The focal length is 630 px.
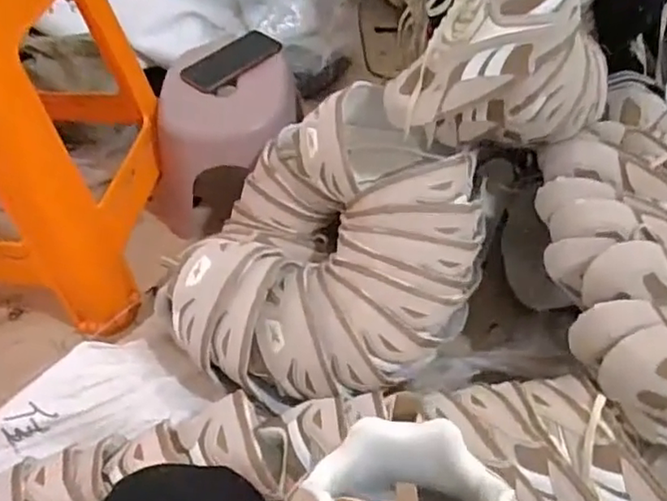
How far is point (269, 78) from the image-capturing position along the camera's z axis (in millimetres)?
1018

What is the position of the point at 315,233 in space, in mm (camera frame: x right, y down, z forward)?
(-23, -23, 831)

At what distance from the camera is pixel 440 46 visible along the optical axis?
0.689 metres

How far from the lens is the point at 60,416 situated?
2.216 feet

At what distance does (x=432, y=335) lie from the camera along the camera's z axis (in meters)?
0.707

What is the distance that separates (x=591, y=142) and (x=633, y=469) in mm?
372

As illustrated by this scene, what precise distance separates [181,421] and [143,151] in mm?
454

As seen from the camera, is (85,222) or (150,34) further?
(150,34)

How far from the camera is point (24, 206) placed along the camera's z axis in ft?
2.606

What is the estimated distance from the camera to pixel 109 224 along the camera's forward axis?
88.7 cm

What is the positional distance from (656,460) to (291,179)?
0.540 metres

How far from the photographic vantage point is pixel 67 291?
890 mm

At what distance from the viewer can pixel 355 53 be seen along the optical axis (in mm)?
1302

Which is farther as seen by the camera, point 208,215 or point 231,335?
point 208,215

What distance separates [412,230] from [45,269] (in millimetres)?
497

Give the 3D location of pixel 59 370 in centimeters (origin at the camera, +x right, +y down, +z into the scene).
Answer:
(-29.7, 13.0, 68.8)

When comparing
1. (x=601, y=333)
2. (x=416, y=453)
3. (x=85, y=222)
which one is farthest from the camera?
(x=85, y=222)

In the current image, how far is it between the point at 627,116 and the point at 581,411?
0.422 meters

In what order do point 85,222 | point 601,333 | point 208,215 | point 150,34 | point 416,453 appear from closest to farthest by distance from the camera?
point 416,453, point 601,333, point 85,222, point 208,215, point 150,34

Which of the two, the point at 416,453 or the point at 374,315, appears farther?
the point at 374,315

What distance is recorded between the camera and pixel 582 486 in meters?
0.589

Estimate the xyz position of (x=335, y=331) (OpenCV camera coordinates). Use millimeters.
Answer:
(3, 86, 678)

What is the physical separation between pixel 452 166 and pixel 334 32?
68.7 cm
